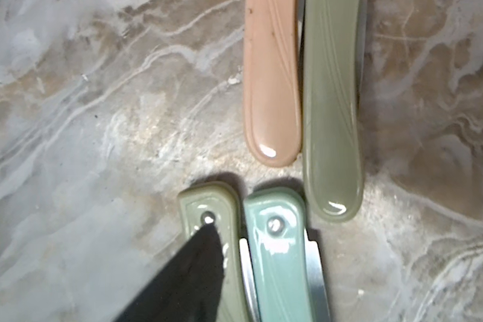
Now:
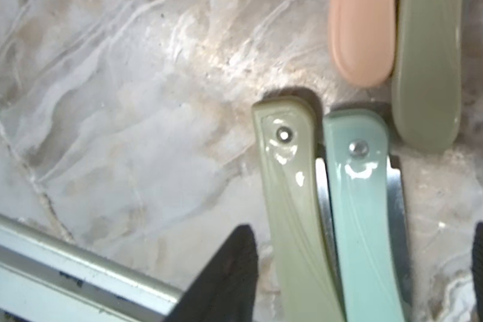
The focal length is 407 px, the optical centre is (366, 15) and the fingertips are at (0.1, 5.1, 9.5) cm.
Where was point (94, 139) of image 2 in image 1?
[27, 243]
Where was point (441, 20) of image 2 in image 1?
[338, 104]
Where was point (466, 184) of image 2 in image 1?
[379, 249]
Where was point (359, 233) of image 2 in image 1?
[281, 309]
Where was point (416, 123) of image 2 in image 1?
[324, 196]
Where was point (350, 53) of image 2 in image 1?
[263, 138]
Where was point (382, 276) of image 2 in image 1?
out of view
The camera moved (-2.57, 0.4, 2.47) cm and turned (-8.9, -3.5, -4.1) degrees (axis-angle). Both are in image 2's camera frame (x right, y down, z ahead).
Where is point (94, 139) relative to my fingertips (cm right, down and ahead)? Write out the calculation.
In image 1: (27, 243)
Lens distortion: small, but non-square pixels can throw off triangulation
Depth by eye: about 16.0 cm
Right of the camera: about -10.7 cm
Down from the camera: about 4.6 cm
Offset = (right, down, depth) - fingertips = (-10.7, 4.6, 16.0) - (0.1, 5.1, 9.5) = (-10.8, -0.5, 6.5) cm
Between the fingers? no
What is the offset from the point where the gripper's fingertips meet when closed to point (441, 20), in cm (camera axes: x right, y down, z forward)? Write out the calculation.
In image 1: (338, 104)
Lens distortion: small
Without the rotation = (338, 104) rotated by (8.9, 3.5, 4.1) degrees = (359, 38)
Shift in x = 359 - 441 = -82 px
Pixels from centre = 359 - 366 = -7 px
Depth = (focal length * move right - pixels from centre * move ahead) / shift = (407 * (-2.57) - (-7) * 2.47) / (-82) = (-1045.99 - (-17.29)) / (-82) = -1028.7 / (-82) = 12.5 cm
Right of the camera = (x - centre x) * depth / focal length = (441 - 366) * 12.5 / 407 = 2.3 cm
Down from the camera = (y - centre y) * depth / focal length = (20 - 15) * 12.5 / 407 = 0.2 cm
Offset = (right, down, depth) - fingertips = (2.3, 0.2, 12.5) - (0.1, 5.1, 9.5) = (2.2, -4.9, 3.0) cm
Between the fingers? no
